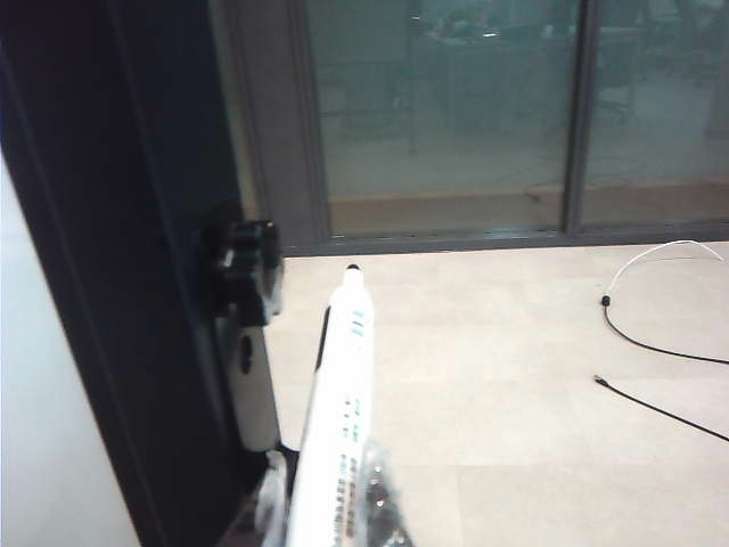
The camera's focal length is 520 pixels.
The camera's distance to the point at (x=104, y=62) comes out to 74mm.
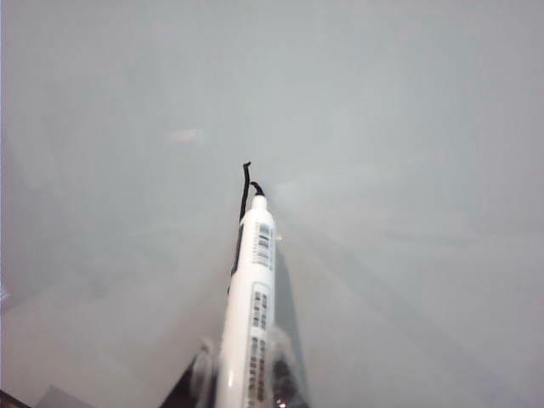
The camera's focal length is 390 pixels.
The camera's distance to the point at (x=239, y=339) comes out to 105mm.
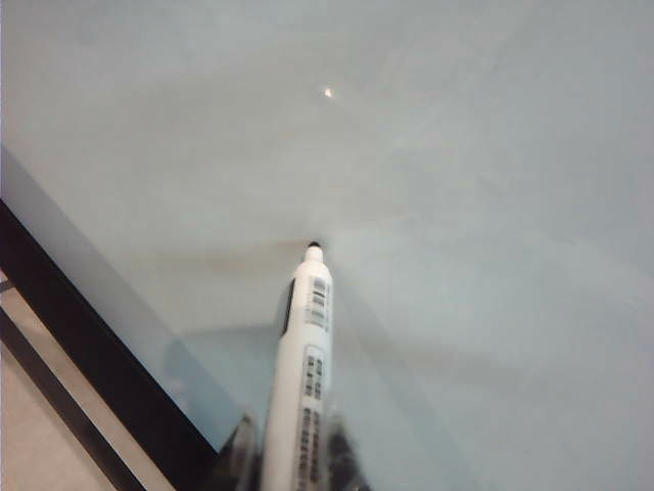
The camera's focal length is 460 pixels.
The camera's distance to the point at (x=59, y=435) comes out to 371mm.
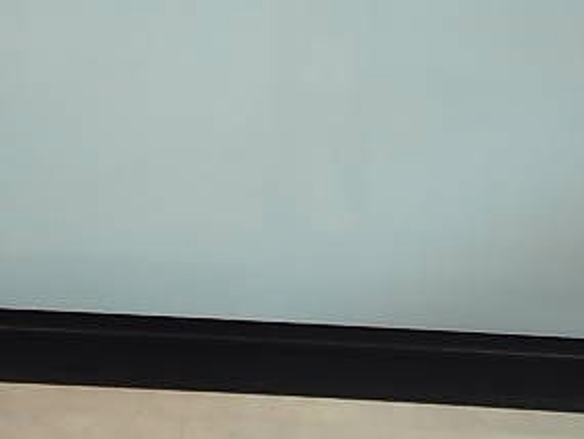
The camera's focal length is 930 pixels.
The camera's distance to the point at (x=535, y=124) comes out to 413mm.
